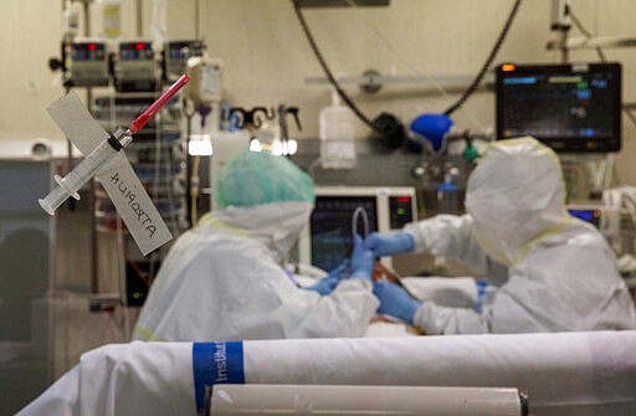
- Planning a pinch grasp on the white container at (337, 135): how wide is it? Reply in plain English.
- I'd put it at 0.10 metres.
- The white container at (337, 135) — depth? Reply in plain English.
- The camera is 3.49 metres from the white container at (337, 135).
- real length of the second monitor at (339, 219)? Reply in plain English.
- I make the second monitor at (339, 219) about 0.39 metres.
- Work out how far the white container at (337, 135) is from the second monitor at (339, 219). Reply in plain English.
- Around 0.27 metres.
- longest dimension the white container at (337, 135)
Reply in plain English.
- I make the white container at (337, 135) about 0.24 metres.
- Estimate the camera's range to the second monitor at (339, 219). Reply in plain English.
- The depth is 3.41 metres.
